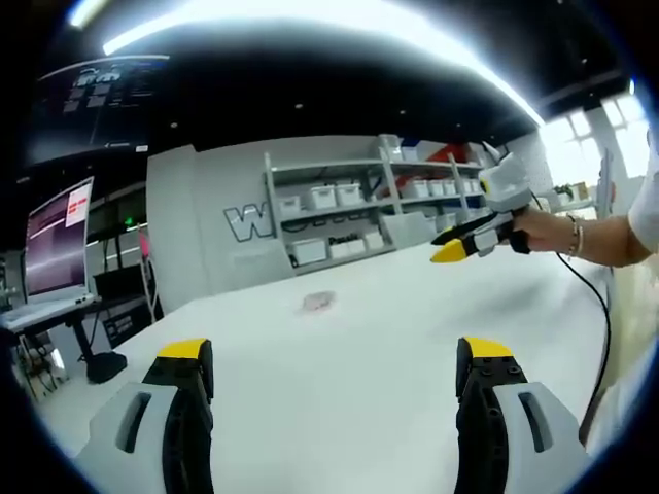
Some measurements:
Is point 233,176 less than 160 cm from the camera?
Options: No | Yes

No

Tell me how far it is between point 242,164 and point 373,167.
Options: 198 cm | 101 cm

198 cm

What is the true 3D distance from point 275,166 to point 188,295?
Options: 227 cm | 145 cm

227 cm

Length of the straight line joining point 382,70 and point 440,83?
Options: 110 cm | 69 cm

110 cm

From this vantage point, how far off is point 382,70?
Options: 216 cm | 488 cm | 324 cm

216 cm

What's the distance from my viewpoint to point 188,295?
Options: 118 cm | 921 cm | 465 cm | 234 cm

234 cm

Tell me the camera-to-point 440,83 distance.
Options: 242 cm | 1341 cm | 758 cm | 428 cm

242 cm

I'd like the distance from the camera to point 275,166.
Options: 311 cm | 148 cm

311 cm

